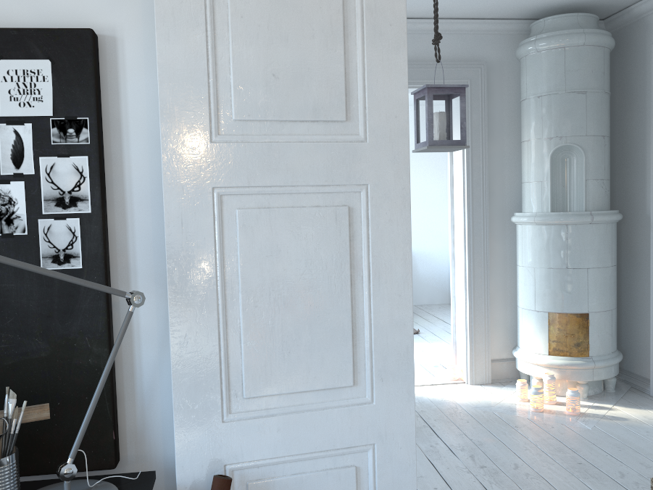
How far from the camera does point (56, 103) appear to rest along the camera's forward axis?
5.42 feet

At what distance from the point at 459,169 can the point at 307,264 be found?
11.8 ft

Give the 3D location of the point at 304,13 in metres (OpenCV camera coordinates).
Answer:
(-0.06, -0.60, 1.67)

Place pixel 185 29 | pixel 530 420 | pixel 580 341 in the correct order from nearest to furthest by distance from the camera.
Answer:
1. pixel 185 29
2. pixel 530 420
3. pixel 580 341

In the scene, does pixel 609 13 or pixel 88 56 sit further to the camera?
pixel 609 13

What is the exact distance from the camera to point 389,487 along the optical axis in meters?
1.80

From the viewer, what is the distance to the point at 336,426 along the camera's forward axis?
1.75 meters

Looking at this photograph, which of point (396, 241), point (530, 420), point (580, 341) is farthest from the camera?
point (580, 341)

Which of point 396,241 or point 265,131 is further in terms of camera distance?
point 396,241

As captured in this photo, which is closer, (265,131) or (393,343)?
(265,131)

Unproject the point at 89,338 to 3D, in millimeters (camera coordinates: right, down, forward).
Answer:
(-627, 248, 1693)

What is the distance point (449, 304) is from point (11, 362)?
7.97 metres

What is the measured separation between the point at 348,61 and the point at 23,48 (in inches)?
32.9

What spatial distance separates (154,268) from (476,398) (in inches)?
138

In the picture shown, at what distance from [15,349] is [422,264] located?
7771 millimetres

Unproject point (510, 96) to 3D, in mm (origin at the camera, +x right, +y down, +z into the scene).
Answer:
(1437, -1157, 5040)

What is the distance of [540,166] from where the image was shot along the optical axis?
15.3 ft

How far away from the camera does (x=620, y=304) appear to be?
5.09m

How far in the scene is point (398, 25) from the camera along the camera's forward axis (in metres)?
1.75

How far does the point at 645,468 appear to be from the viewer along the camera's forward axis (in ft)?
11.2

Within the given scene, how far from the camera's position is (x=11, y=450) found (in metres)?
1.48

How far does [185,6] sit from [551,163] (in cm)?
363

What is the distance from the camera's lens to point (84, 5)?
5.59ft
